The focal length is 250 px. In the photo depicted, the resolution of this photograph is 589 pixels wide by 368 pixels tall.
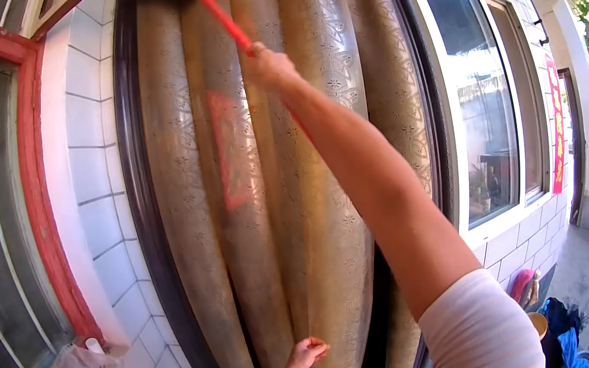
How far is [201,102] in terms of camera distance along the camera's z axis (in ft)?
1.919

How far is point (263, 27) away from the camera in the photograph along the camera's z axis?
52.6 centimetres

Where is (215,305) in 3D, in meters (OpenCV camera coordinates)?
(-0.210, 0.340, 0.601)

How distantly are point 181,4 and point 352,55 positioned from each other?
1.591 ft

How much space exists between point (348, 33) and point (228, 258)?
0.654m

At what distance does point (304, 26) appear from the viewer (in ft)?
1.648

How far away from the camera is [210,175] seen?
0.608m

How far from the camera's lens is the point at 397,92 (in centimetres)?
56.6

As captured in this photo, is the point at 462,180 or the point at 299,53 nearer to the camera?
the point at 299,53

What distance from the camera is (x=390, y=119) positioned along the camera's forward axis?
0.595m

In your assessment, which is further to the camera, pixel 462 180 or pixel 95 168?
pixel 462 180

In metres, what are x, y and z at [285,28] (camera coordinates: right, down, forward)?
(-0.013, -0.380, 0.519)

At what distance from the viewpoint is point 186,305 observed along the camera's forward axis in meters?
0.602

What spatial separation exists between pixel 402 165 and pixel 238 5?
0.596 meters

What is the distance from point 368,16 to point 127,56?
68.4cm

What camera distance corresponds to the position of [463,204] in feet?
2.151

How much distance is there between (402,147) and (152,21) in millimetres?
775

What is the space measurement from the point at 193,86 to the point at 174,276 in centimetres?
52.2

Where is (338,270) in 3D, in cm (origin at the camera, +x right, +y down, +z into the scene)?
(9.5, 18.3, 49.8)

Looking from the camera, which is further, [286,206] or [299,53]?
[286,206]

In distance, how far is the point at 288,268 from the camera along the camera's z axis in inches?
24.28
